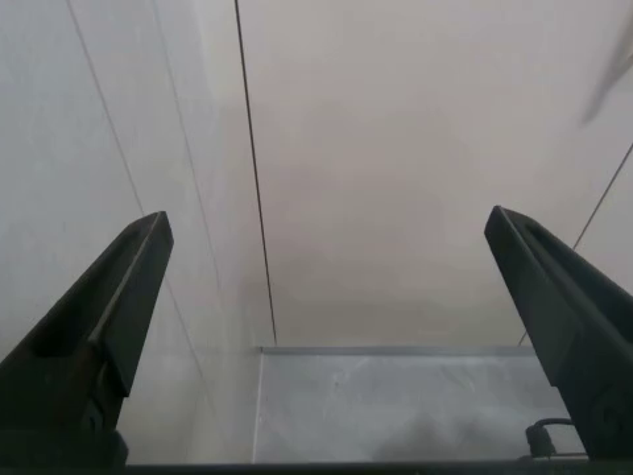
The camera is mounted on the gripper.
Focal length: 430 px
Input: Does the gap between the lens and the surface at x=381, y=445 exceed 0.4 metres?
A: No
B: Yes
Output: B
Input: Which object has the greater depth, the surface at x=443, y=446 or the surface at x=306, y=111?
A: the surface at x=306, y=111
B: the surface at x=443, y=446
Output: B
Input: What's the depth of the surface at x=391, y=242 in this frame?
A: 0.30 metres
B: 0.17 metres
C: 0.54 metres
D: 0.09 metres
Output: C
Input: Give me the range from the camera to the surface at x=522, y=387.
A: 2.62 metres
B: 1.43 metres
C: 0.42 metres
D: 0.78 metres
Output: D
Input: Find the depth of the surface at x=471, y=268.
A: 0.40 metres
B: 0.58 metres
Output: B
Input: Tell me the distance from the viewpoint to the surface at x=537, y=61.
A: 0.18 metres
B: 0.39 metres
Output: B
